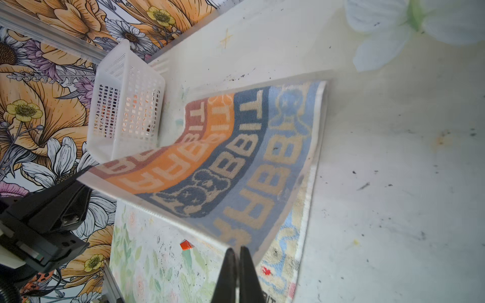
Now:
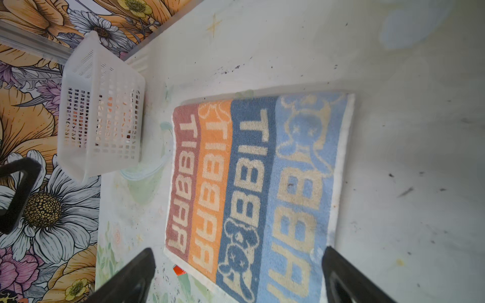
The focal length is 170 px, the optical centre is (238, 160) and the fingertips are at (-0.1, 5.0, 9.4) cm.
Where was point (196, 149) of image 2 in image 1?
[202, 131]
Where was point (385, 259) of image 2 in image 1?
[344, 240]
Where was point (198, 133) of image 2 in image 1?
[205, 118]
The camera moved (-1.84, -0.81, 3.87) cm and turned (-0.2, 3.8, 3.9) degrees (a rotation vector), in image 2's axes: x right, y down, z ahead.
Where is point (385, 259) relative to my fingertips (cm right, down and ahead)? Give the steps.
Match in image 1: (344, 240)
Lens distortion: small
Without the rotation = (344, 240) rotated by (0.2, -3.8, -3.9) degrees = (334, 229)
Parallax in x = 334 − 385 = -51 px
Pixels from centre = 334 − 238 = 96 px
Depth = (focal length × move right − pixels from centre × move ahead) ÷ parallax = (170 × (-1.84) − 96 × 3.87) ÷ (-51) = (-312.8 − 371.52) ÷ (-51) = -684.32 ÷ (-51) = 13.4 cm
Right of the camera ≈ 11.6 cm
Down from the camera ≈ 7.3 cm
From the fingertips = (right, down, depth) − fingertips = (11.6, 7.3, 13.4) − (-0.1, 5.0, 9.4) = (11.7, 2.3, 4.0) cm
Between the fingers? no
